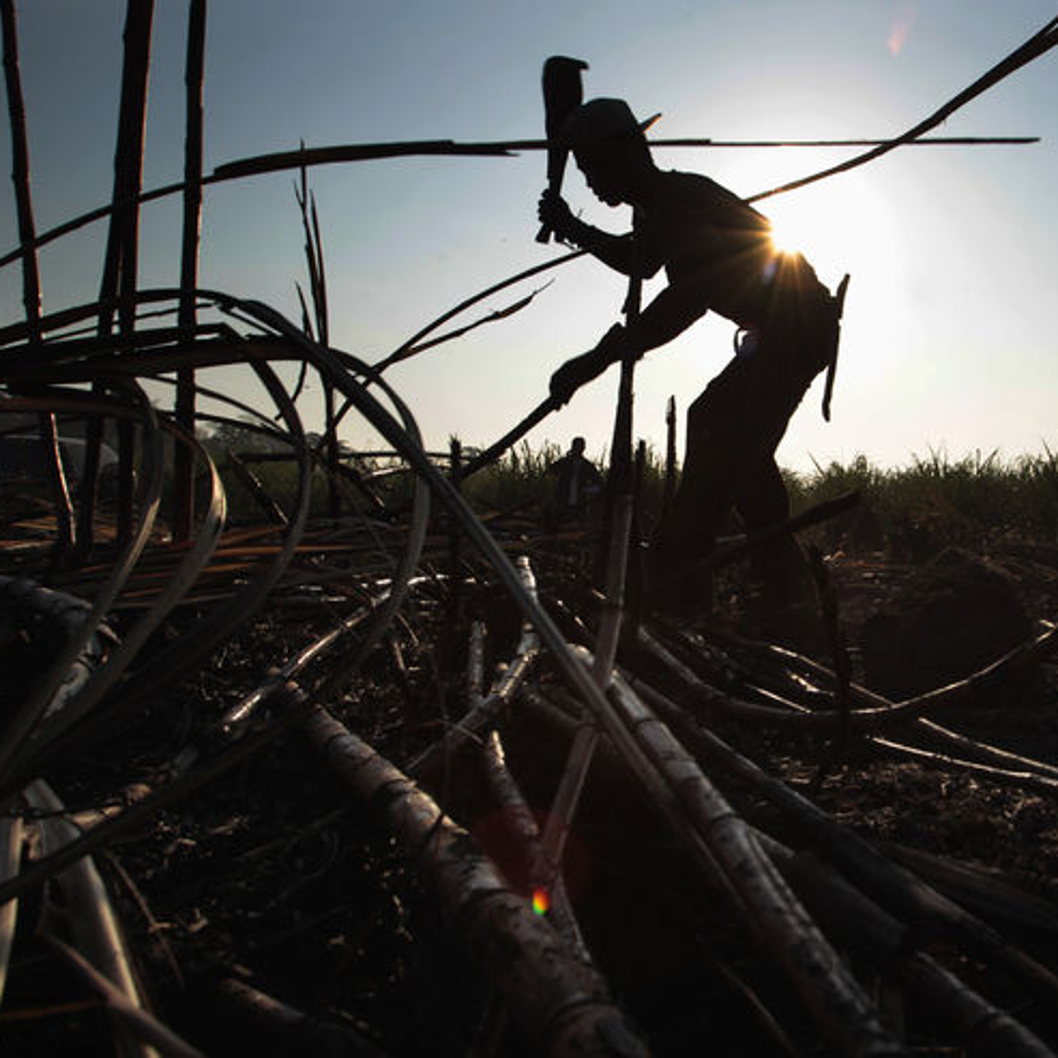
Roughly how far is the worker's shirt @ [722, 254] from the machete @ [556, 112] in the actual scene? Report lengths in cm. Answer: 61.4 centimetres
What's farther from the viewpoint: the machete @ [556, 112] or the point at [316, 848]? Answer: the machete @ [556, 112]
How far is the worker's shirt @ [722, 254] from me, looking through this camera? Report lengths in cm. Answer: 249.1 centimetres
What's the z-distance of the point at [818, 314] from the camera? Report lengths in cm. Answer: 260.5 centimetres
